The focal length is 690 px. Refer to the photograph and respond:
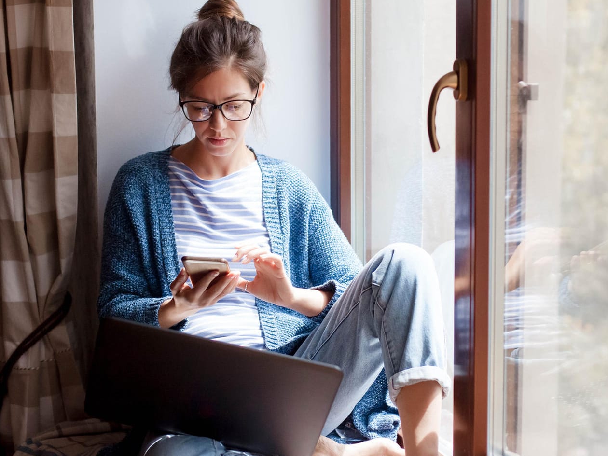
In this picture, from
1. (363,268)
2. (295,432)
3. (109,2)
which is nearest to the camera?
(295,432)

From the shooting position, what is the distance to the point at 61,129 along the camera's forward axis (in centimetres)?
148

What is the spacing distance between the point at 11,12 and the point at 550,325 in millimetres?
1220

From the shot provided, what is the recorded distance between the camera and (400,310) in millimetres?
1139

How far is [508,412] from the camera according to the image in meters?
1.08

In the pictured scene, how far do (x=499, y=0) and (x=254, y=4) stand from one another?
2.67 feet

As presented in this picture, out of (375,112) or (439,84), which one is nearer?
(439,84)

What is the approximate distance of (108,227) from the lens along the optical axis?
1.46 m

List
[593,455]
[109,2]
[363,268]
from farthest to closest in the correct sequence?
1. [109,2]
2. [363,268]
3. [593,455]

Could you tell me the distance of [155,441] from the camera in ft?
3.75

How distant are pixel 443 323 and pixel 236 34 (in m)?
0.72

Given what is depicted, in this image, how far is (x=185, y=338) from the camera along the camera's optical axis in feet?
3.39

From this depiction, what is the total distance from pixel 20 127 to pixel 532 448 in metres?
1.19

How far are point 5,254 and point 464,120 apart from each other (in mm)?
998

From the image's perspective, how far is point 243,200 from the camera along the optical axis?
4.94 feet

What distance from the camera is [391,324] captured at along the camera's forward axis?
1143mm

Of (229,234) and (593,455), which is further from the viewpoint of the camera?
(229,234)

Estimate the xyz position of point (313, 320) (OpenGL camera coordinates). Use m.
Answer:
(0.02, -0.19, -1.45)

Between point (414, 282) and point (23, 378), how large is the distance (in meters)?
0.88

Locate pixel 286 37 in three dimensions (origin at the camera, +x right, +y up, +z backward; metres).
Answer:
(-0.04, 0.48, -1.76)

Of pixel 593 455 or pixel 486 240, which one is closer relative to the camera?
pixel 593 455

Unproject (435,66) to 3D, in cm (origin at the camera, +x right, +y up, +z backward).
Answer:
(26, 32, -137)

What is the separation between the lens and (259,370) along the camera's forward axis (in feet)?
3.32
